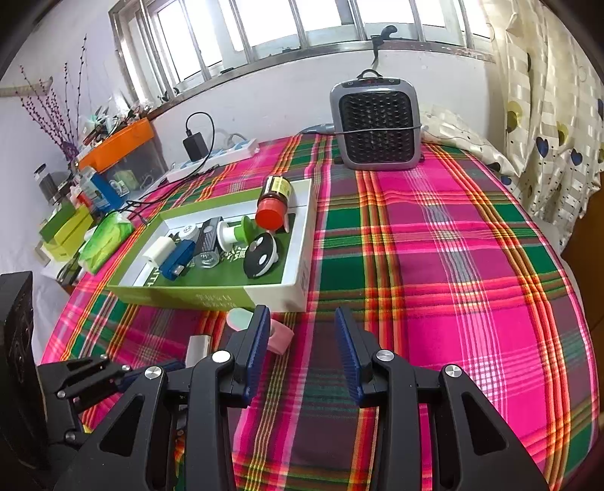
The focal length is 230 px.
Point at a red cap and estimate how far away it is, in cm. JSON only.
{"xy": [271, 212], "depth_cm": 20.7}
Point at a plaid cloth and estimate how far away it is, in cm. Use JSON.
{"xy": [437, 260], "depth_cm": 17.3}
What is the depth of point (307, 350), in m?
0.150
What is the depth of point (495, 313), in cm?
12.3
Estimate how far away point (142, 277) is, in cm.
25.3
